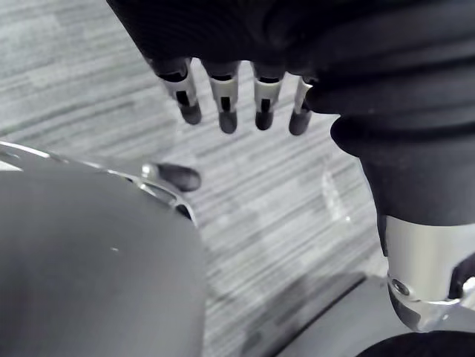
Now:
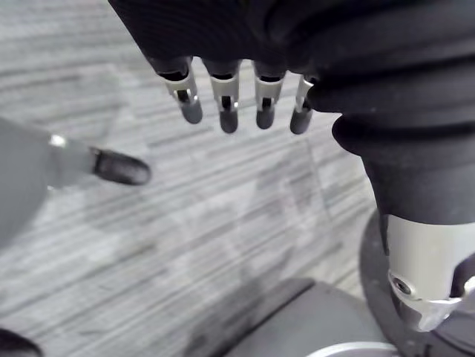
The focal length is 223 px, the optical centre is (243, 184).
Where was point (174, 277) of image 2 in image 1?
[229, 276]
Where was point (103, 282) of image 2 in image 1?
hidden
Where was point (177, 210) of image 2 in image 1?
[225, 214]
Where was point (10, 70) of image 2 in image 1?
[76, 104]
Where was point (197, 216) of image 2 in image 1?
[244, 218]
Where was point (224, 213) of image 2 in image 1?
[269, 213]
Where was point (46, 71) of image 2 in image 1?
[106, 101]
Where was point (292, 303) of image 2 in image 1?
[345, 299]
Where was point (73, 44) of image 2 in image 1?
[124, 74]
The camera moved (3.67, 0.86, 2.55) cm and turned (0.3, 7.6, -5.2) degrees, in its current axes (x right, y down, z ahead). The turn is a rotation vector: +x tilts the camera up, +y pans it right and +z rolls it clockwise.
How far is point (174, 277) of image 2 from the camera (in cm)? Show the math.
In image 1: (229, 276)
Lens distortion: small
Without the rotation = (229, 276) rotated by (-0.3, -7.6, 5.2) degrees = (190, 276)
Shift in x = 190 - 174 = 16 px
Pixels from centre = 190 - 243 = -53 px
Depth = (focal length * move right - pixels from centre * move ahead) / shift = (223 * 3.67 - (-53) * 2.55) / 16 = (818.41 - (-135.15)) / 16 = 953.56 / 16 = 59.6 cm
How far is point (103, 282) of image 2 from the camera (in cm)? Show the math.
In image 1: hidden, so can't triangulate
Depth ≈ 51.6 cm
